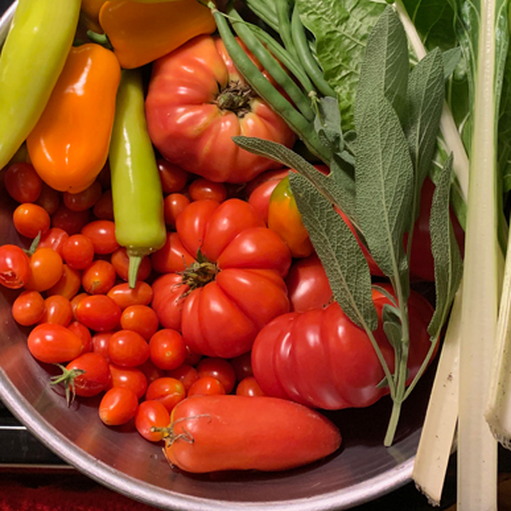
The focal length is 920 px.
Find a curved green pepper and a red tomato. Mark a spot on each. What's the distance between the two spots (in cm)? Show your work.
Curved green pepper: at (31, 64), depth ≈ 53.0 cm
Red tomato: at (334, 355), depth ≈ 50.3 cm
Difference across the image ≈ 23.7 cm
Depth difference = 53.0 - 50.3 = 2.7 cm
Straight-line distance = √(difference across the image² + depth difference²) = √(23.7² + 2.7²) = 23.9 cm
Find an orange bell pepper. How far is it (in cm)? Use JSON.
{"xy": [77, 120], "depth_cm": 55.6}
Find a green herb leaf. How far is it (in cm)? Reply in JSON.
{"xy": [444, 251], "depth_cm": 46.3}
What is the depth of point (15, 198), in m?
0.578
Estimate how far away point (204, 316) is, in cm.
54.2
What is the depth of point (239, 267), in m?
0.549
